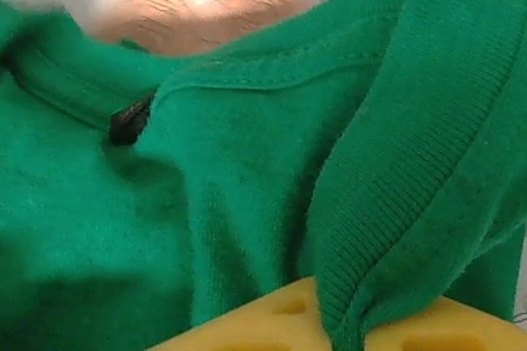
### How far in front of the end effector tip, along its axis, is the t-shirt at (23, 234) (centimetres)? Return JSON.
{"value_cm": 3.4}

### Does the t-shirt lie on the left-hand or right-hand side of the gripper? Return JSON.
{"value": "left"}

